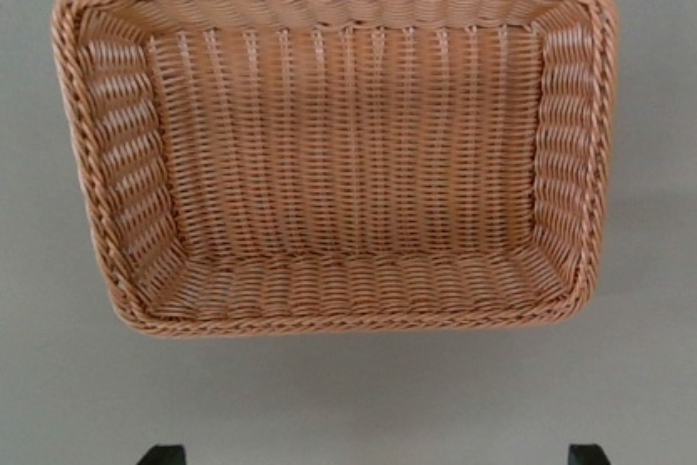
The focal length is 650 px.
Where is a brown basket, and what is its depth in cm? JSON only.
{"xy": [320, 149], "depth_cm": 47.5}
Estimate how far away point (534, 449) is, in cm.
59.4
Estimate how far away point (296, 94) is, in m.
0.459
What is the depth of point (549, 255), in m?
0.495
